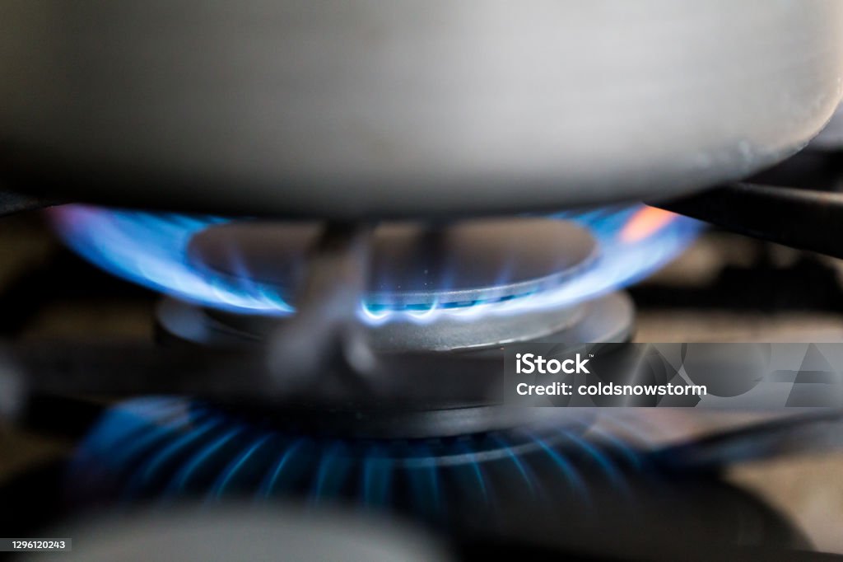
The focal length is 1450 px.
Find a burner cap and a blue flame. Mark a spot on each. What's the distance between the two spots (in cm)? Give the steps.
Burner cap: at (411, 259), depth ≈ 25.5 cm
Blue flame: at (175, 276), depth ≈ 24.8 cm
Offset in the image plane ≈ 4.0 cm
Depth offset = 25.5 − 24.8 = 0.7 cm
Straight-line distance = √(offset in the image plane² + depth offset²) = √(4.0² + 0.7²) = 4.1 cm
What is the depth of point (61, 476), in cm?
25.8
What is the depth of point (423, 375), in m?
0.205
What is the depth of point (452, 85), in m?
0.190
